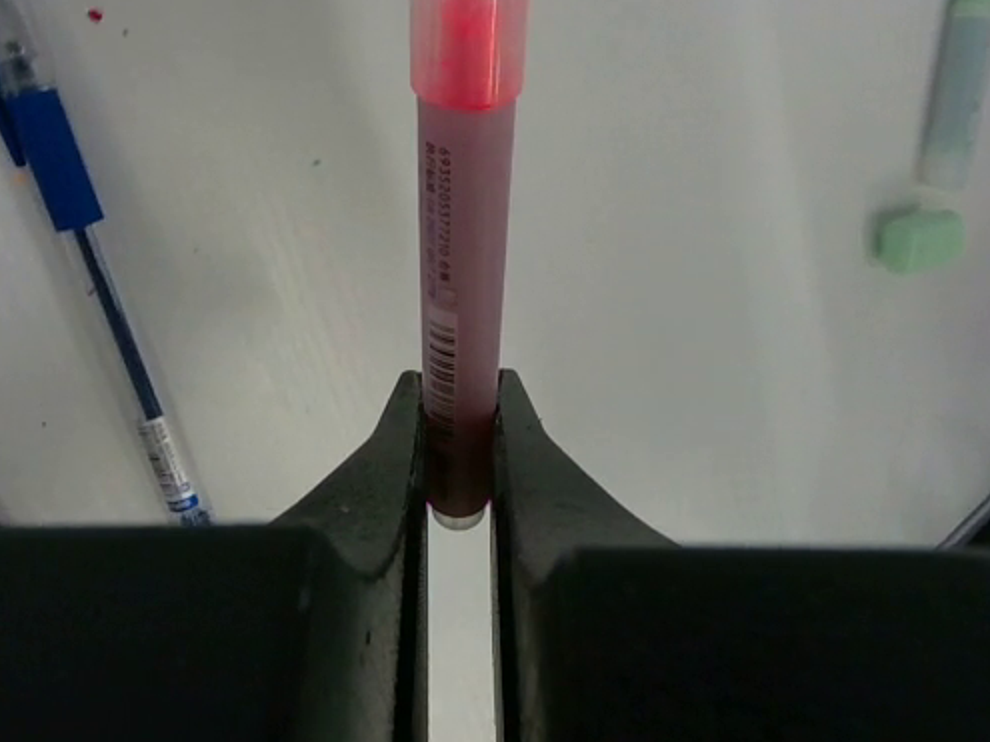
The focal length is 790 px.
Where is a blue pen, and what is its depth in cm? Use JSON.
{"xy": [15, 81], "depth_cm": 15.8}
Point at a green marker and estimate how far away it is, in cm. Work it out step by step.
Location: (975, 7)
Edge pixels: (940, 65), (987, 75)
Apparent span = √((987 − 940)² + (75 − 65)²) = 48 px
True span ≈ 2.2 cm
Distance from the camera = focal length × true span ÷ apparent span = 790 × 2.2 ÷ 48 = 36.2 cm
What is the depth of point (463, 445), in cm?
12.4
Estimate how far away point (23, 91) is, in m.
0.16
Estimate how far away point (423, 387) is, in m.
0.12
